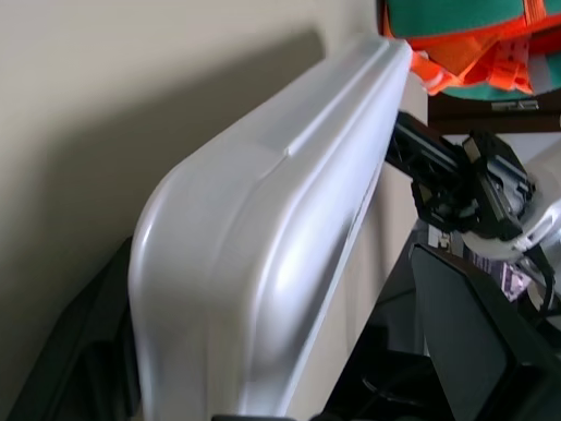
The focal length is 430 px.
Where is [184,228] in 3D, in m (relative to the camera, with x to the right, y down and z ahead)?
(-0.016, 0.003, 0.073)

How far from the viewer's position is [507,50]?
359 mm

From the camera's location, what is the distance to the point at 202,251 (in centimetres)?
7.2

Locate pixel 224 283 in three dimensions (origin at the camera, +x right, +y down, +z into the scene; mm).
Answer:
(-9, 12, 70)

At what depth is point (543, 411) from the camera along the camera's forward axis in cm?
7.7

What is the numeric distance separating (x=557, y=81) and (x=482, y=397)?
352mm

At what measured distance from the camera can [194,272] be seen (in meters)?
0.071

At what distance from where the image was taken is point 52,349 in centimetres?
7.1

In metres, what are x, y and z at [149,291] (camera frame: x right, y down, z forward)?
(-0.023, 0.014, 0.074)

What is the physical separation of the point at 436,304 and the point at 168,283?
71 millimetres

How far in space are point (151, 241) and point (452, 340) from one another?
7.3 cm

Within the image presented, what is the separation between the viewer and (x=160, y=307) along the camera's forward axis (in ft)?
0.244

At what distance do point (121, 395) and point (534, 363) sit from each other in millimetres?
78

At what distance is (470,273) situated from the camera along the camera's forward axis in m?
0.102

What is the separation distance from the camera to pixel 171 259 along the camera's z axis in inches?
2.83

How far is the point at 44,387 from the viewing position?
0.211 ft
